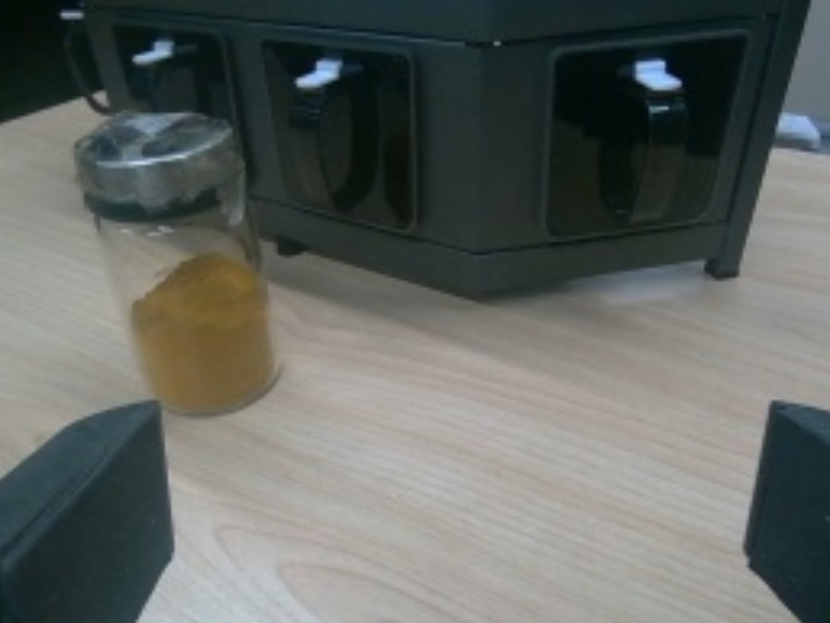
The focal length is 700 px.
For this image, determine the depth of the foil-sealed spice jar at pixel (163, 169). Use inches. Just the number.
9.1
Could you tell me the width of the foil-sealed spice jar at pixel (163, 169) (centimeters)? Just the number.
5.5
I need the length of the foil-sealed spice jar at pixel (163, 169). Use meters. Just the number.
0.116
